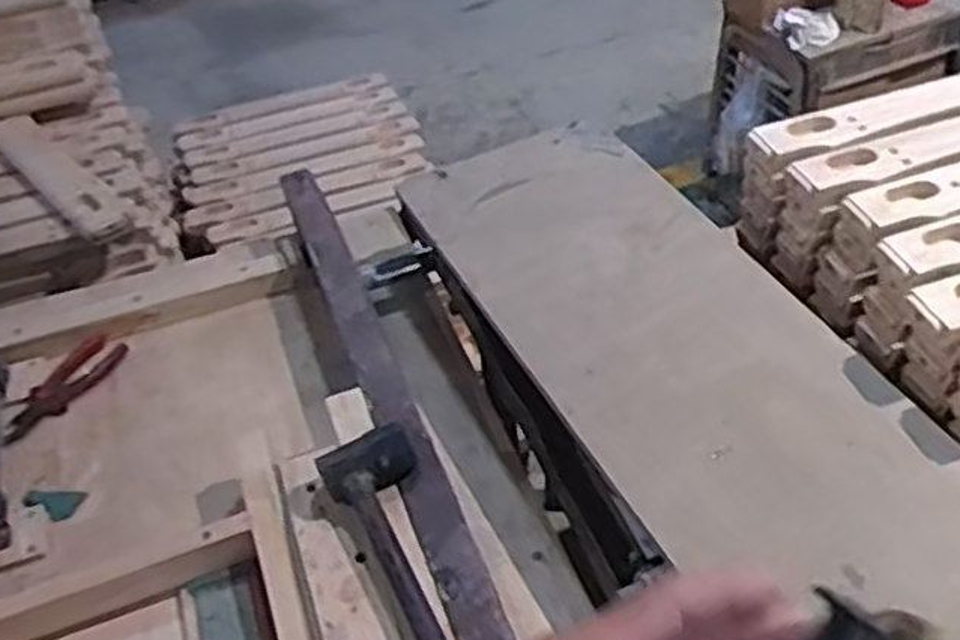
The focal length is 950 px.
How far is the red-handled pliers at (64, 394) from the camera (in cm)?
105.8
